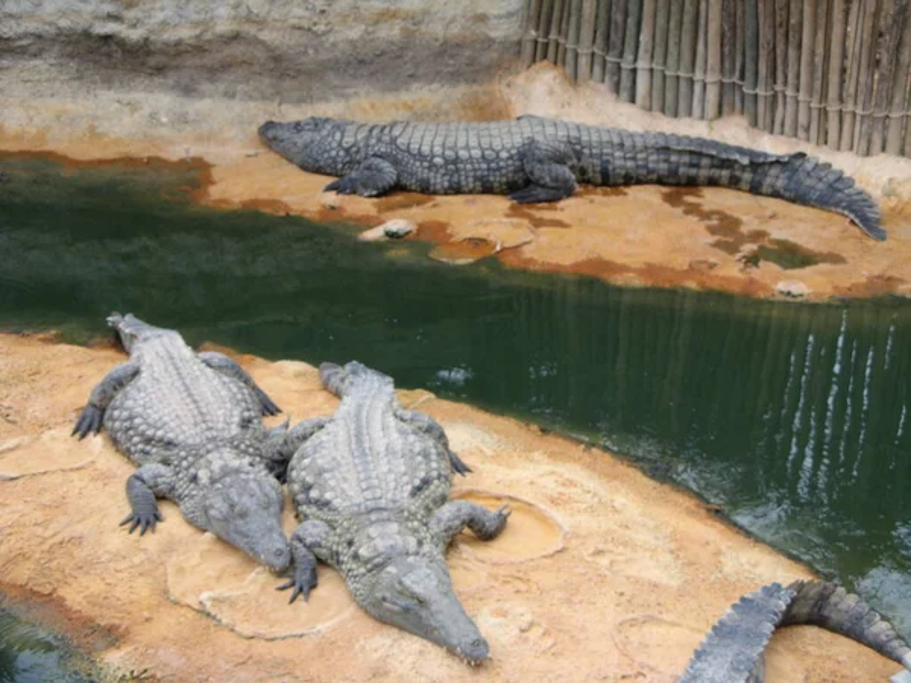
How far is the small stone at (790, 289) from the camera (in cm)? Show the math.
Edge pixels: (774, 288), (809, 291)
Real span ≈ 24.5 cm
Apparent span = √((809 - 774)² + (291 - 288)²) = 35 px
Focal length ≈ 1070 px
Distance = focal length × real span / apparent span = 1070 × 24.5 / 35 = 749.0 cm
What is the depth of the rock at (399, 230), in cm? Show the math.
Edge pixels: (382, 228), (416, 228)
Real span ≈ 27.2 cm
Apparent span = 416 - 382 = 34 px
Distance = focal length × real span / apparent span = 1070 × 27.2 / 34 = 856.0 cm
